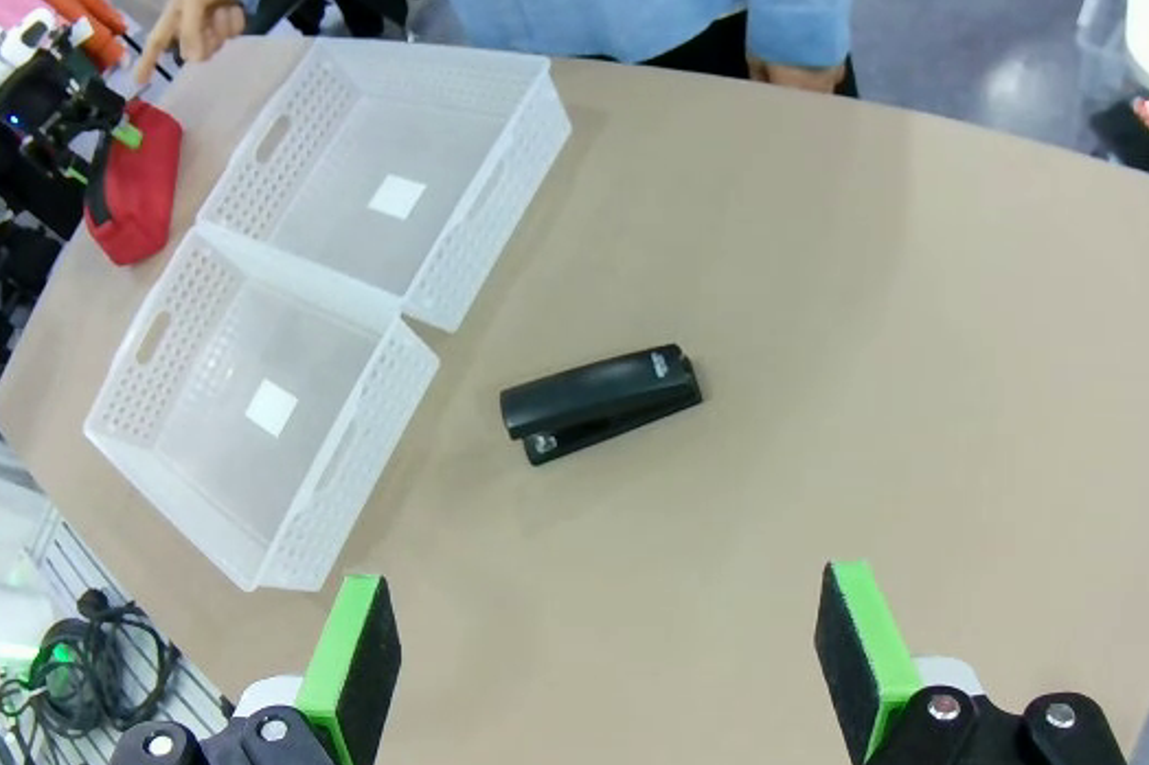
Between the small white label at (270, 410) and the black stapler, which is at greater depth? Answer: The small white label
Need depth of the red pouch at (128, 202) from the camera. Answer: Approximately 29.0 inches
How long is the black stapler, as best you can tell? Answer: Approximately 4.4 inches
